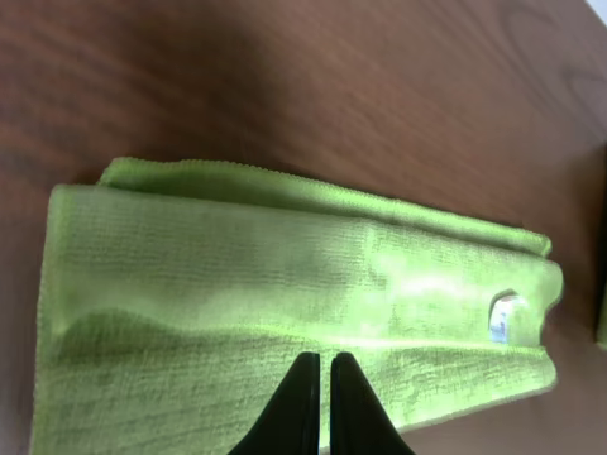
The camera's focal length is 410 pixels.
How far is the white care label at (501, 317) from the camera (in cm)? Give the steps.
Physical span ~ 3.3 cm
Opposite edges: (493, 340), (510, 295)
Span in pixels = sqrt((510 - 493)**2 + (340 - 295)**2) = 48 px
Distance = focal length * physical span / span in pixels = 410 * 3.3 / 48 = 28.2 cm
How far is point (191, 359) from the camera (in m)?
0.155
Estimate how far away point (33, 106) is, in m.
0.143
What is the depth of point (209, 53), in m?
0.182
